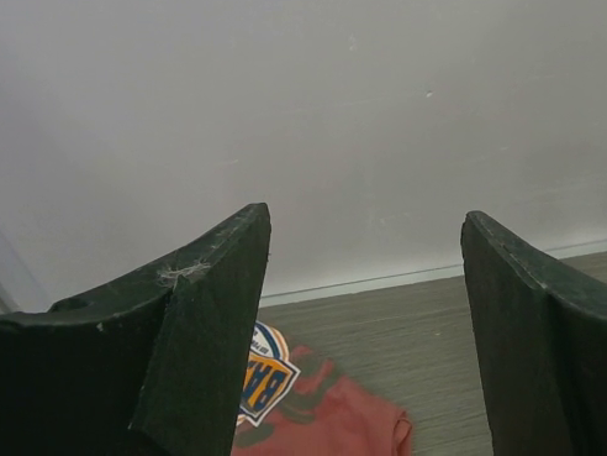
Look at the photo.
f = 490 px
(1) Are my finger tips less than 5.7 in off from the red cloth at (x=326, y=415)?
Solution: nope
